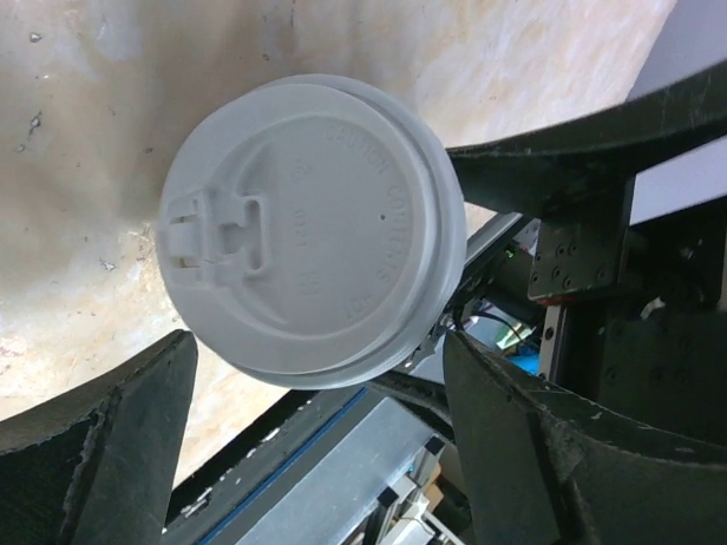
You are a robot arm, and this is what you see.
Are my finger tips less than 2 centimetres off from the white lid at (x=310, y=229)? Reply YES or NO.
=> NO
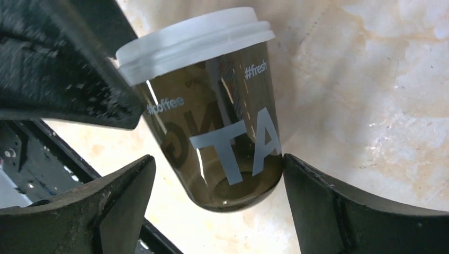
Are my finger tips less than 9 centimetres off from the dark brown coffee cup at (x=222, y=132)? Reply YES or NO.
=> YES
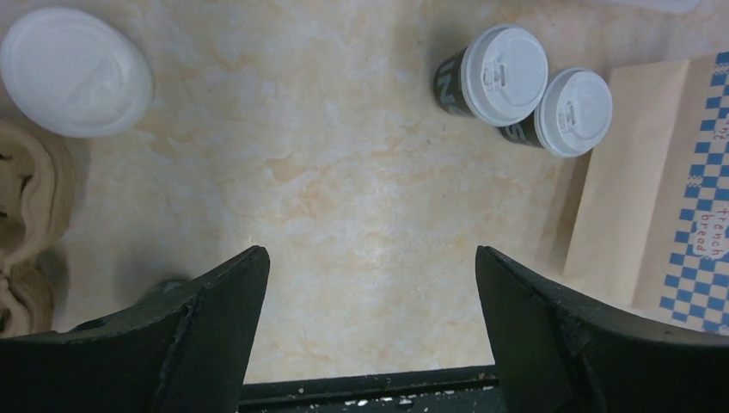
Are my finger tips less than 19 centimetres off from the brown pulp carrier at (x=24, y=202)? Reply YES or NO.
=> NO
